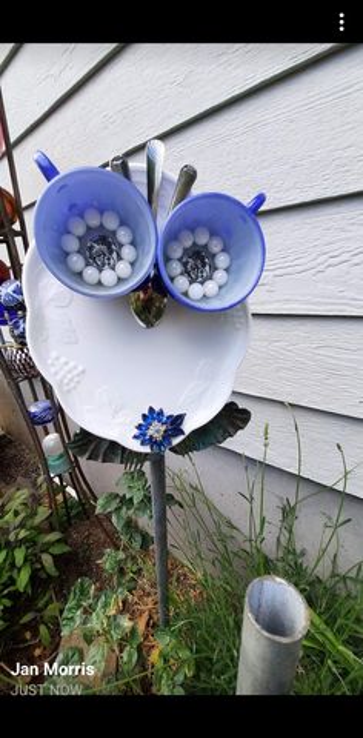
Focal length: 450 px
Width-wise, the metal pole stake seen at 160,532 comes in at 0.016 m.
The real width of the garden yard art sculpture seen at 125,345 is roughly 0.220 m.
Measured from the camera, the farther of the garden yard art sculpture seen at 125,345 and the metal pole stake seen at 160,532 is the metal pole stake.
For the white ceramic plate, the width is 0.274 m.
